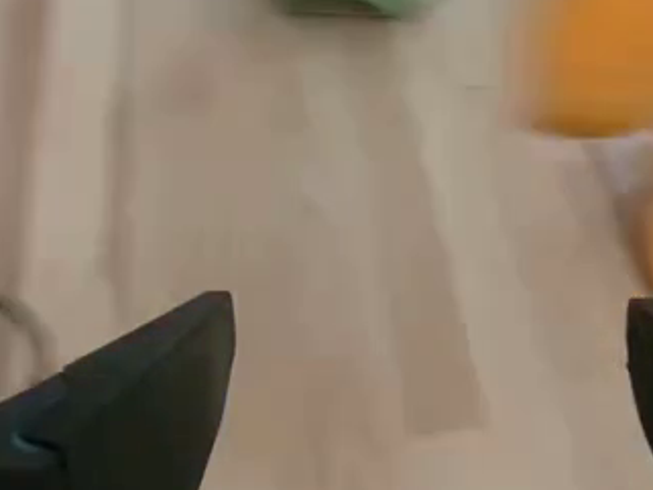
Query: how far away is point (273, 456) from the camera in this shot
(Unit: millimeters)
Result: 308 mm.
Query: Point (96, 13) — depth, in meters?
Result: 0.413 m.
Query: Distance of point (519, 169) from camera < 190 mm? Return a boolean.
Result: False
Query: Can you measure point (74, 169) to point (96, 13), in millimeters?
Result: 119 mm.
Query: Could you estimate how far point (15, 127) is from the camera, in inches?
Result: 14.2 in.
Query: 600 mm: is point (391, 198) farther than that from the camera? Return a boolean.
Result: False
